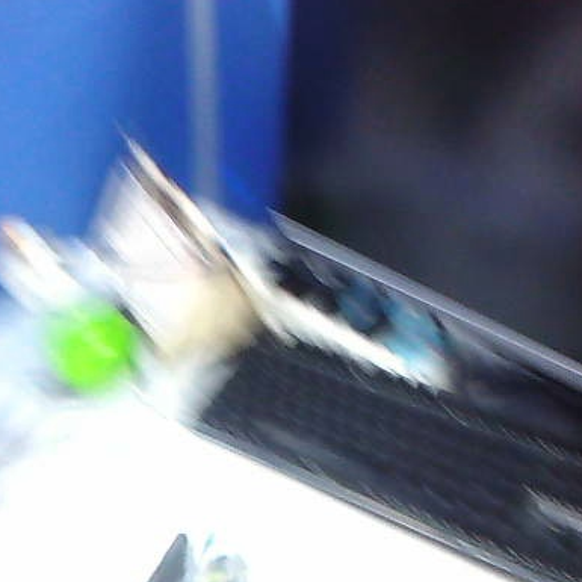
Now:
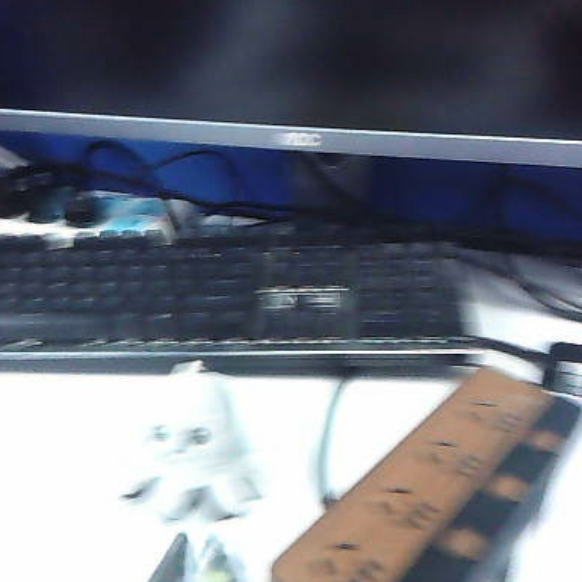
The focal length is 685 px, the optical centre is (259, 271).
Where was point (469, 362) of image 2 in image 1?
out of view
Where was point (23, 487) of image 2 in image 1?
out of view
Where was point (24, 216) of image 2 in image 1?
[329, 310]
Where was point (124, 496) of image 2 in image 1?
out of view
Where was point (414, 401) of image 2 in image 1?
out of view
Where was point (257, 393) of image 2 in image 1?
out of view
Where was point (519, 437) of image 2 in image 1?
out of view
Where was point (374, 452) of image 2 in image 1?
out of view
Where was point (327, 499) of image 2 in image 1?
out of view
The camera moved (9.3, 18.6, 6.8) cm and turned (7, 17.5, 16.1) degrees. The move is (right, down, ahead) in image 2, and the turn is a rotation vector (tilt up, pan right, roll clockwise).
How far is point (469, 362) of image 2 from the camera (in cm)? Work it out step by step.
Same point in image 1: out of view, so can't triangulate
Depth ≈ 43.3 cm
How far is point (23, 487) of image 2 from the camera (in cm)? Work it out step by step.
Same point in image 1: out of view, so can't triangulate
Depth ≈ 38.6 cm
